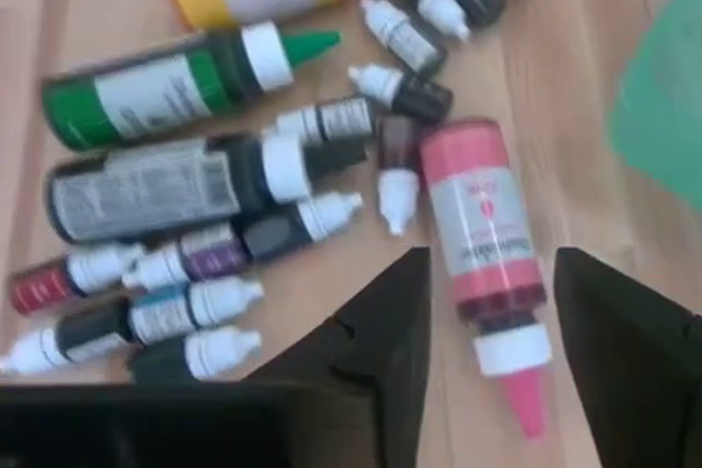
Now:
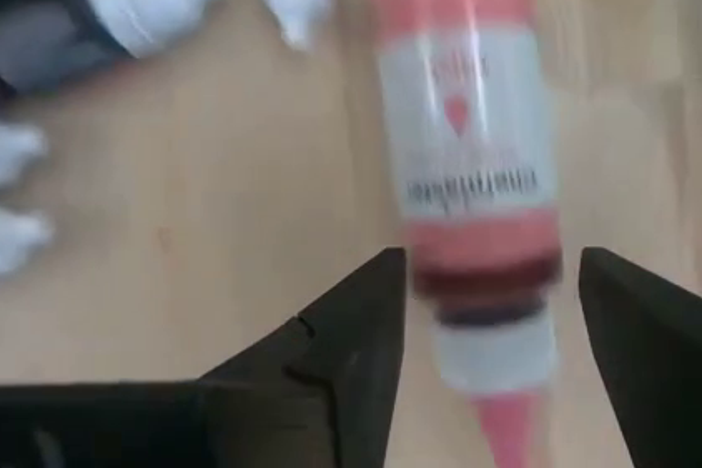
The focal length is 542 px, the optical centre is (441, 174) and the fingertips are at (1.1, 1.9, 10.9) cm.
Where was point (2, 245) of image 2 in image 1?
[237, 348]
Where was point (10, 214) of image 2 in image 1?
[239, 331]
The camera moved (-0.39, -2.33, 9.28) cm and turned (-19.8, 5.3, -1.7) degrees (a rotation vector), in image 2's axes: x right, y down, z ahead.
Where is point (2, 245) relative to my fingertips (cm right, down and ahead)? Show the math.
In image 1: (237, 348)
Lens distortion: small
Corrected for the turn = (237, 348) rotated by (19.8, -5.3, 1.7) degrees = (186, 151)
Parallax in x = 186 - 2 = 184 px
Pixels from centre = 186 - 441 = -255 px
Depth = (focal length × move right - pixels from centre × move ahead) / parallax = (542 × (-0.39) - (-255) × 9.28) / 184 = (-211.38 - (-2366.4)) / 184 = 2155.02 / 184 = 11.7 cm
Right of the camera = (x - centre x) × depth / focal length = (2 - 441) × 11.7 / 542 = -9.5 cm
Down from the camera = (y - centre y) × depth / focal length = (245 - 174) × 11.7 / 542 = 1.5 cm
From the fingertips = (right, down, depth) - fingertips = (-9.5, 1.5, 11.7) - (1.1, 1.9, 10.9) = (-10.6, -0.4, 0.8) cm
Between the fingers? no
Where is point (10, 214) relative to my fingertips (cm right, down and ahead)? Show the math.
In image 1: (239, 331)
Lens distortion: small
Corrected for the turn = (239, 331) rotated by (19.8, -5.3, 1.7) degrees = (186, 135)
Parallax in x = 186 - 10 = 176 px
Pixels from centre = 186 - 441 = -255 px
Depth = (focal length × move right - pixels from centre × move ahead) / parallax = (542 × (-0.39) - (-255) × 9.28) / 176 = (-211.38 - (-2366.4)) / 176 = 2155.02 / 176 = 12.2 cm
Right of the camera = (x - centre x) × depth / focal length = (10 - 441) × 12.2 / 542 = -9.7 cm
Down from the camera = (y - centre y) × depth / focal length = (214 - 174) × 12.2 / 542 = 0.9 cm
From the fingertips = (right, down, depth) - fingertips = (-9.7, 0.9, 12.2) - (1.1, 1.9, 10.9) = (-10.8, -1.0, 1.3) cm
Between the fingers? no
